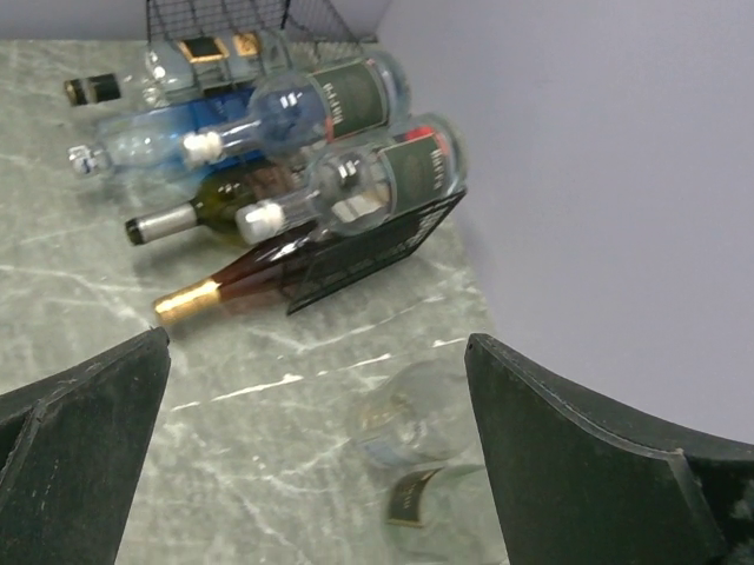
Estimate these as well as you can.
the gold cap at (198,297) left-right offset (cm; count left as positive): 13.4
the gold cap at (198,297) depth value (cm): 52.1
